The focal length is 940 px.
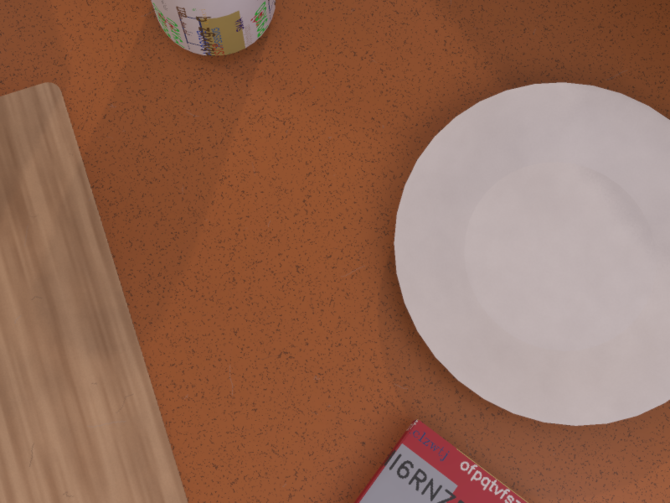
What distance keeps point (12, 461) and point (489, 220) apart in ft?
1.021

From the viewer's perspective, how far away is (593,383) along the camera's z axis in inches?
21.25

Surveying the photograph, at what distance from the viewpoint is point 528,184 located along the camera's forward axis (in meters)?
0.574

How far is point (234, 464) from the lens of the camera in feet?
1.767

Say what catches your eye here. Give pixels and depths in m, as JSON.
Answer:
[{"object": "plate", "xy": [545, 252], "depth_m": 0.565}]

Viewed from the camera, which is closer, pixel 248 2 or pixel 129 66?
pixel 248 2

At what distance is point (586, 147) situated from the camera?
0.575 meters

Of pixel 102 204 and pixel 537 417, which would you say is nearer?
pixel 537 417

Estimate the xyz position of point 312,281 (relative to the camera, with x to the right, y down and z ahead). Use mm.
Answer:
(-13, 18, 562)

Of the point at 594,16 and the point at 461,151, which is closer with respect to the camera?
the point at 461,151

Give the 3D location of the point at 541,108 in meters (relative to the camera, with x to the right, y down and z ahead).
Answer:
(0.125, -0.086, 0.569)

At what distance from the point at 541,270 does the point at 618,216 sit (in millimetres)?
59

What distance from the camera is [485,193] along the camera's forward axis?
57.2 cm

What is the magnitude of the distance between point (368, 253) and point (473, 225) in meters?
0.066

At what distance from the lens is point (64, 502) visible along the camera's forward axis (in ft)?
1.740

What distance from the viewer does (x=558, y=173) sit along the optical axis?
1.888ft

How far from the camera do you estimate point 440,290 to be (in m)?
0.550

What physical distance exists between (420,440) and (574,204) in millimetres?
173
